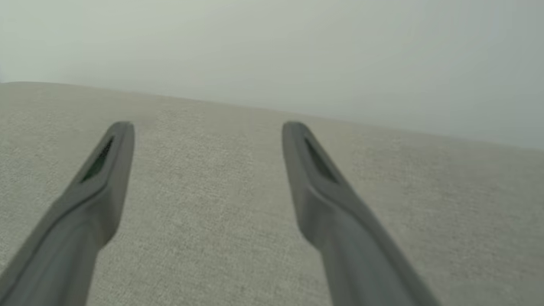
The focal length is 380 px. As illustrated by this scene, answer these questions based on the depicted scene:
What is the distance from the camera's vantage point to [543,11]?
50.2cm

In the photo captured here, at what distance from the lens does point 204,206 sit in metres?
0.311

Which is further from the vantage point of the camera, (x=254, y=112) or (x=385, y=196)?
(x=254, y=112)

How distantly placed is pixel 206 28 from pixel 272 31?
0.118 metres

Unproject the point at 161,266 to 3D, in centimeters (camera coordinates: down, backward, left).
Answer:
(8.0, -26.1, 7.7)

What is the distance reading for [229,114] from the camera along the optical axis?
47.3cm

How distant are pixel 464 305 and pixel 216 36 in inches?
20.38

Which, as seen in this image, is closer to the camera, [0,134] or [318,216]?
[318,216]

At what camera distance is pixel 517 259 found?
0.285 m

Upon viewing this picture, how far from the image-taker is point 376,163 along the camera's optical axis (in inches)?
14.90

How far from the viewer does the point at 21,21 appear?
28.62 inches

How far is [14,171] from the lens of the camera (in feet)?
1.123

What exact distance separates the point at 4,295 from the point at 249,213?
253 mm

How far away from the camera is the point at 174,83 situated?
0.699 metres

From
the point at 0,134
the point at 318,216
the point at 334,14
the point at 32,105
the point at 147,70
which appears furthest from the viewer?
the point at 147,70

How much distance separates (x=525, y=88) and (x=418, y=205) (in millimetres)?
344

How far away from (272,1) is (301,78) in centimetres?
13.5

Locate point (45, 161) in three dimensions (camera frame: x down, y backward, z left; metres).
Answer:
(0.010, -0.359, 0.237)

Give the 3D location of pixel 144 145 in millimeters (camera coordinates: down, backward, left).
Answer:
(-7, -388, 137)

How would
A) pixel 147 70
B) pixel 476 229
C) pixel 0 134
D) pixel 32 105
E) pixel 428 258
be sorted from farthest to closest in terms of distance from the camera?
pixel 147 70 → pixel 32 105 → pixel 0 134 → pixel 476 229 → pixel 428 258

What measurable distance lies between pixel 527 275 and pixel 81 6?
2.500 feet

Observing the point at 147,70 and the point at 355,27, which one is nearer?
the point at 355,27

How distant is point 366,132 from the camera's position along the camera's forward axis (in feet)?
1.445
